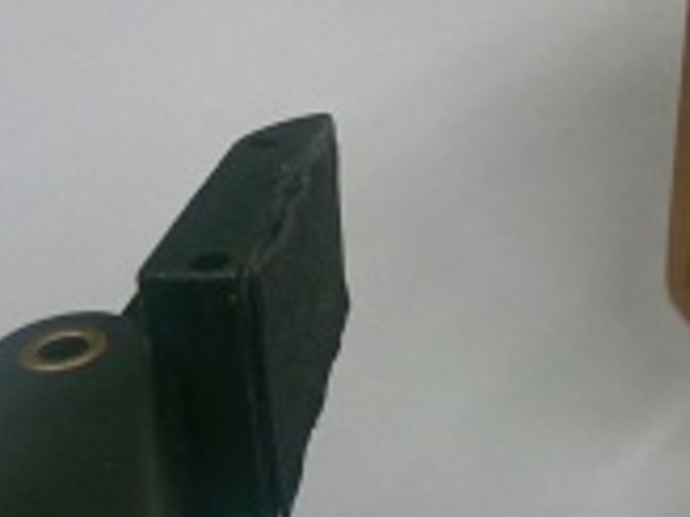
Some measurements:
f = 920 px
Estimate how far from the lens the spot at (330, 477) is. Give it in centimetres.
18 centimetres
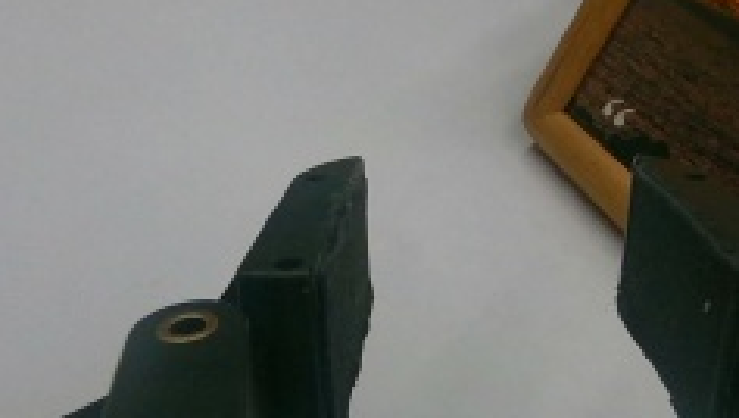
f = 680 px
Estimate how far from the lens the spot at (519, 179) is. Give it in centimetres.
23 centimetres
